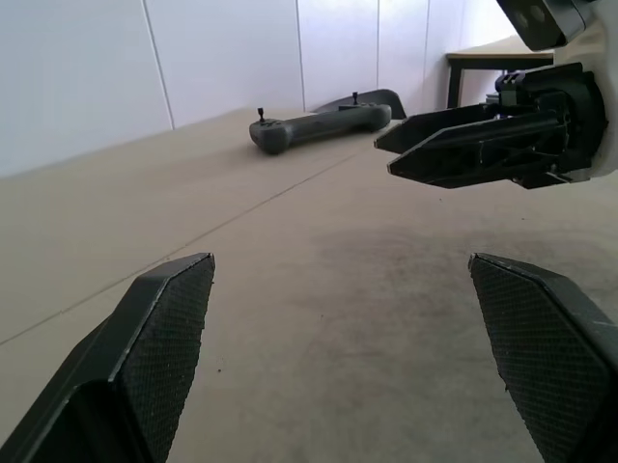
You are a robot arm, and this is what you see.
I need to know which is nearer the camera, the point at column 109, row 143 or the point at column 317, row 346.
The nearer one is the point at column 317, row 346.
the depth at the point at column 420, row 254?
About 10.5 inches from the camera.
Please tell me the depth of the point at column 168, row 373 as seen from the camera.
About 2.9 inches from the camera.
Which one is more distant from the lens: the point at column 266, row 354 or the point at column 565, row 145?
My answer is the point at column 266, row 354.
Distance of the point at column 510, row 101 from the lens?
The camera is 7.3 inches from the point at column 510, row 101.
